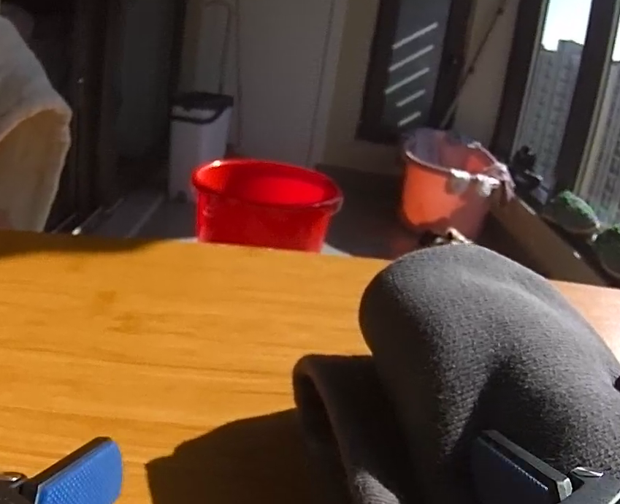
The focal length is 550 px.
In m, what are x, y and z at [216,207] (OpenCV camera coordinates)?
(-0.200, -0.098, 1.169)

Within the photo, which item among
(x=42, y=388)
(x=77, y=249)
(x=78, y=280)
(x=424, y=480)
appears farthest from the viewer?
(x=77, y=249)

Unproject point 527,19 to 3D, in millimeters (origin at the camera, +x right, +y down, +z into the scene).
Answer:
(1028, -1124, 2297)

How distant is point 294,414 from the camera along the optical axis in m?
0.224

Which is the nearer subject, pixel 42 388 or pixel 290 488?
pixel 290 488

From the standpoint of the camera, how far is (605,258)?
56.55 inches

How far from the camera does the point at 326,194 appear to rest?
1.311 metres

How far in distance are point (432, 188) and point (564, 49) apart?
0.973 metres

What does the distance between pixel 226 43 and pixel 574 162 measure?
1.527 m

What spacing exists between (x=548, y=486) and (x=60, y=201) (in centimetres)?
176.2

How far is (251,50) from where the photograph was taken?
2.321 m

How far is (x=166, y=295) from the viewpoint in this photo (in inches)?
11.81

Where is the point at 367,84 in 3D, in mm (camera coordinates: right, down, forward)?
(268, -782, 2463)

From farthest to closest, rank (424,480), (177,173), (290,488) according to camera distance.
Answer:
1. (177,173)
2. (290,488)
3. (424,480)

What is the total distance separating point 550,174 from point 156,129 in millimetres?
1606

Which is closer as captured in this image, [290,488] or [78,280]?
[290,488]

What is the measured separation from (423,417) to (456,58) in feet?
8.391

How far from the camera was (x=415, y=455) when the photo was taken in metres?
0.141

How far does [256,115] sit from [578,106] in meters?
1.366

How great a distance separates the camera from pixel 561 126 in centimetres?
210.5

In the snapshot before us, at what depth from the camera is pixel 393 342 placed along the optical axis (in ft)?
0.542

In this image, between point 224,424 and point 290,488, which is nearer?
point 290,488

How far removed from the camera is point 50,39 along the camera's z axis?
179.5 cm
